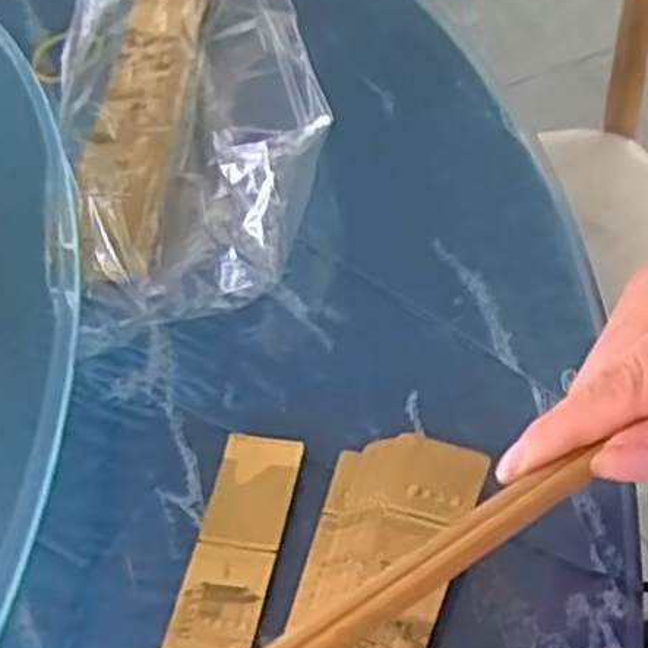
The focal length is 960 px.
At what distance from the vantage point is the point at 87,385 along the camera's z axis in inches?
16.50

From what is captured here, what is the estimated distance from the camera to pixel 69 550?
368 mm

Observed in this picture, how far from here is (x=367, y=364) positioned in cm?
41.1

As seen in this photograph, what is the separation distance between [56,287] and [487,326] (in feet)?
0.609

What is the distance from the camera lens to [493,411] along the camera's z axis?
389mm

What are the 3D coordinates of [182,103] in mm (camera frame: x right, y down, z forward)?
(-72, -109, 515)

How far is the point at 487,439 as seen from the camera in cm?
38.2

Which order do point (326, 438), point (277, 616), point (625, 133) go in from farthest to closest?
point (625, 133)
point (326, 438)
point (277, 616)

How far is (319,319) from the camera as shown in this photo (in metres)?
0.430

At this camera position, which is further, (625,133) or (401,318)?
(625,133)

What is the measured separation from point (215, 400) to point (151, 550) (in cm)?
7.3

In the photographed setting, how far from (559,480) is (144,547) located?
0.177 meters

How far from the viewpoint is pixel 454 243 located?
1.490 feet

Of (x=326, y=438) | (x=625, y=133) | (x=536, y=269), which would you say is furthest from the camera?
(x=625, y=133)

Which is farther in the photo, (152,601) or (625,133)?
(625,133)

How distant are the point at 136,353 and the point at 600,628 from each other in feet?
0.745

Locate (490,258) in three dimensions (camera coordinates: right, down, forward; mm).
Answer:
(76, -29, 446)

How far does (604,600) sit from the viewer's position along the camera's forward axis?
32.8 cm

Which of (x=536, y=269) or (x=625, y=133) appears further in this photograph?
(x=625, y=133)

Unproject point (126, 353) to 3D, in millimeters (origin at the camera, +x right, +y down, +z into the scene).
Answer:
(-86, 14, 426)

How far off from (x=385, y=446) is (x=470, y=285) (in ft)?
0.336

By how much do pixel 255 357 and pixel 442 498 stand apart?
0.121 meters

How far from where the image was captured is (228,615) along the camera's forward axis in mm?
334
